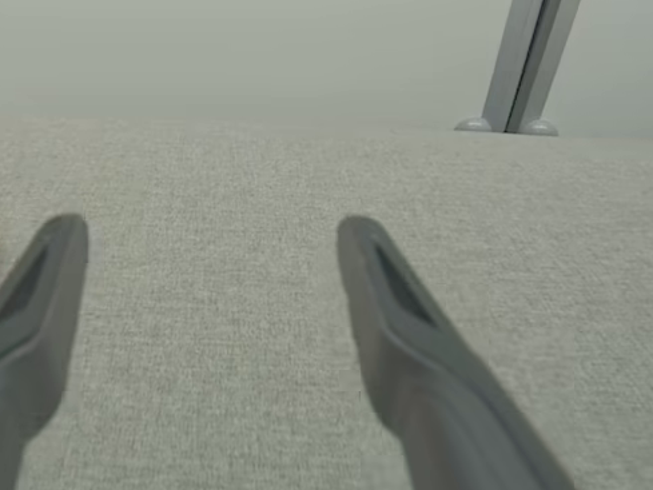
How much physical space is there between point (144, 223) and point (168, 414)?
0.106 m

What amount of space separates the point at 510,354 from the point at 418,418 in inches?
6.73

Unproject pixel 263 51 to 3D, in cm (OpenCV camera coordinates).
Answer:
(-6.4, -19.4, 64.3)

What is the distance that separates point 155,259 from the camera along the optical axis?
26.2 centimetres

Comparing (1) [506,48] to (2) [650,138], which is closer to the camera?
(1) [506,48]

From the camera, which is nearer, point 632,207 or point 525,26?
point 632,207

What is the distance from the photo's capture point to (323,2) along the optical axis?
0.618 metres

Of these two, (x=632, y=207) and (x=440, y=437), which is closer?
(x=440, y=437)

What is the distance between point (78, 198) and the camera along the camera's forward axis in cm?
29.4

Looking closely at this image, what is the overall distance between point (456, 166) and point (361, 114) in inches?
13.35

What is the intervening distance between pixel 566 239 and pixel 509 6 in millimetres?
408

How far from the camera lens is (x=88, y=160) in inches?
12.95

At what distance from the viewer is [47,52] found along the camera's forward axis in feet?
2.051

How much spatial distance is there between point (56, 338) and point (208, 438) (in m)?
0.126

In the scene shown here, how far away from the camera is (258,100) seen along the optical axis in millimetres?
675

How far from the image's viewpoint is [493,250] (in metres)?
0.291

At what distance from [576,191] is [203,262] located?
0.649 feet

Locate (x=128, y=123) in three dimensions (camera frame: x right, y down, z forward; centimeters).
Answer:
(-11.8, -7.1, 37.2)

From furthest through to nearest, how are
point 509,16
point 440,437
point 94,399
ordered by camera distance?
point 509,16
point 94,399
point 440,437

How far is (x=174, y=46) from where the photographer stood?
2.073 feet

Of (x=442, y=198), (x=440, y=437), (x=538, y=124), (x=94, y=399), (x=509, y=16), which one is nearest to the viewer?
(x=440, y=437)

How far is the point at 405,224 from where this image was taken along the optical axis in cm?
30.0

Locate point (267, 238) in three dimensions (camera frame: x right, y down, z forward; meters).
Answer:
(-0.026, -0.002, 0.283)
